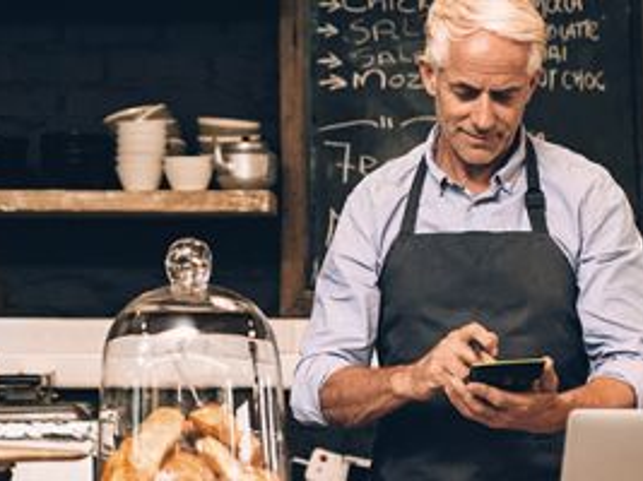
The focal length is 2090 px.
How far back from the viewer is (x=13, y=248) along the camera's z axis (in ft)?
17.2

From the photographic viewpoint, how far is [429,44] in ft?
10.0

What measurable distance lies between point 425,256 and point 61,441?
133cm

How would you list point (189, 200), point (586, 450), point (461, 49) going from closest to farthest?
1. point (586, 450)
2. point (461, 49)
3. point (189, 200)

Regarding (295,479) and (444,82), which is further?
(295,479)

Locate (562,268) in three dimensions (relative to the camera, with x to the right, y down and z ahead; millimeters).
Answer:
(346, 40, 3040)

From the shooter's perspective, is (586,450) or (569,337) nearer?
(586,450)

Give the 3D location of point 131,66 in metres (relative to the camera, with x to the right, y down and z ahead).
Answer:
(-0.48, -0.44, 5.26)

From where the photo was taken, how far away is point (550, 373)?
278 cm

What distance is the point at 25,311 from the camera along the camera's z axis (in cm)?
523

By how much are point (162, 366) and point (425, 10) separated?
2924 millimetres

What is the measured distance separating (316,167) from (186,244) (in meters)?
2.94

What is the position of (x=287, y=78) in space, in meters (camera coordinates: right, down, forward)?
(-0.08, -0.40, 5.12)

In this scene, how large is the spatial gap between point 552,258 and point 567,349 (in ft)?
0.44

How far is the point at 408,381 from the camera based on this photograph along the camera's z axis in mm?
2782

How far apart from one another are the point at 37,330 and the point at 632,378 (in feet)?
7.85

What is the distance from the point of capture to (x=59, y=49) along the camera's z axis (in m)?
5.28

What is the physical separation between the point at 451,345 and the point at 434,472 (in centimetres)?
36

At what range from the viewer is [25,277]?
5247mm

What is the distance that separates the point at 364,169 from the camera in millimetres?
5116

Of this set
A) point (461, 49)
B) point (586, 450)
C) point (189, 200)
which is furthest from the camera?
point (189, 200)

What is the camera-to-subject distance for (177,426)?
2017 mm

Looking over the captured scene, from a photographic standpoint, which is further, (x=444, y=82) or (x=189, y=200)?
(x=189, y=200)
